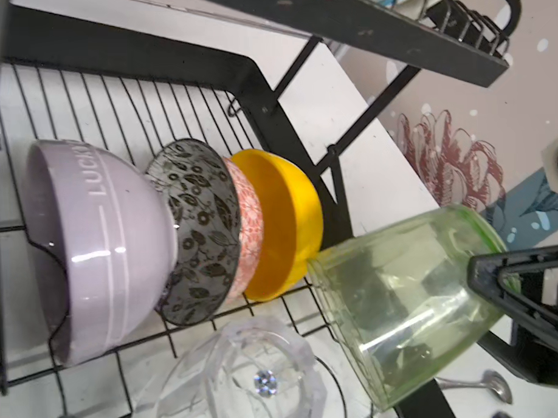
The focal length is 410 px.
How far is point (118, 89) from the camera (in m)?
0.412
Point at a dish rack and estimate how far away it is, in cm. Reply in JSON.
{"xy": [134, 91], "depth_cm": 42.3}
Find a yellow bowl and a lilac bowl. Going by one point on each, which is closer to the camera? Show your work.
Yellow bowl: at (292, 215), depth ~ 28.4 cm
Lilac bowl: at (98, 215), depth ~ 18.9 cm
Depths: 18.9 < 28.4
Closer to the camera: lilac bowl
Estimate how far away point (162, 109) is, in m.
0.430
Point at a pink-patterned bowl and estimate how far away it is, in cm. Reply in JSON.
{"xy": [248, 200], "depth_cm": 25.6}
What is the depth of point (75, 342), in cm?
19.1
